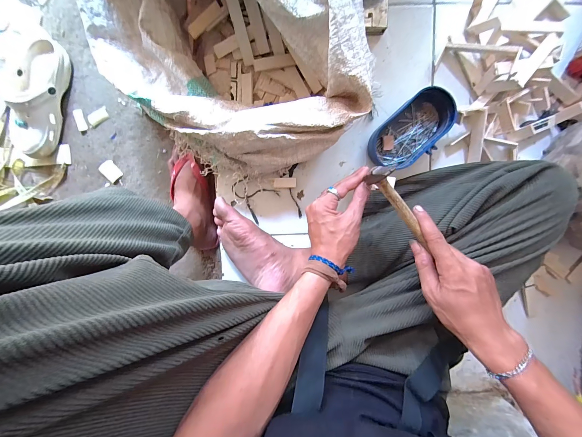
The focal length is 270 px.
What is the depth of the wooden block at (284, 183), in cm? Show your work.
Edge pixels: (273, 183), (296, 183)
Actual size ≈ 4.2 cm
Size in the image = 296 − 273 = 23 px
Distance from the camera = focal length × actual size ÷ size in the image = 270 × 4.2 ÷ 23 = 49.3 cm
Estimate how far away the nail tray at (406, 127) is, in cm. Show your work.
Edge pixels: (376, 165), (452, 96)
Actual size ≈ 18.0 cm
Size in the image = √((452 − 376)² + (165 − 96)²) = 103 px
Distance from the camera = focal length × actual size ÷ size in the image = 270 × 18.0 ÷ 103 = 47.2 cm
